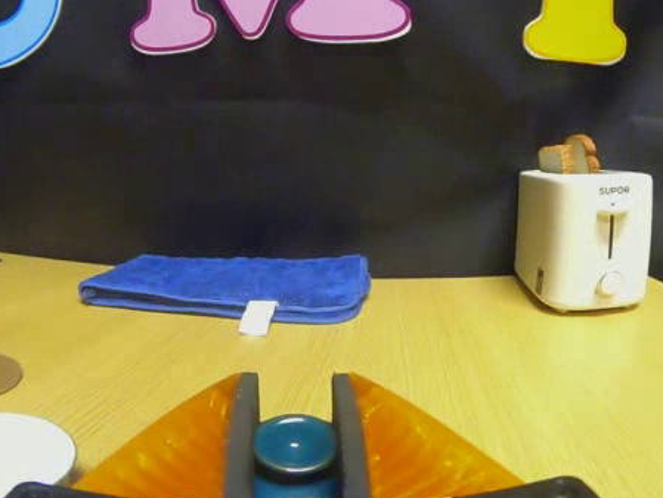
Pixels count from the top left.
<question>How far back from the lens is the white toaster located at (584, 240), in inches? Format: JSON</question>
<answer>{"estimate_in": 18.0}</answer>
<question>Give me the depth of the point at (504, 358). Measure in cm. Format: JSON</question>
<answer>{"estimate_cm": 40.9}</answer>
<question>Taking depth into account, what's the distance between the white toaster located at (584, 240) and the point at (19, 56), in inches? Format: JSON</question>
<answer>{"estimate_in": 34.0}</answer>
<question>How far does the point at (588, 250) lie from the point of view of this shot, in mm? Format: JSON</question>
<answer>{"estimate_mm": 456}</answer>
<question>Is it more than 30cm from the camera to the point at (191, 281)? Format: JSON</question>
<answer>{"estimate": true}</answer>
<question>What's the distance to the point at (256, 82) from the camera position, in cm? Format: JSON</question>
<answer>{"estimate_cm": 60.9}</answer>
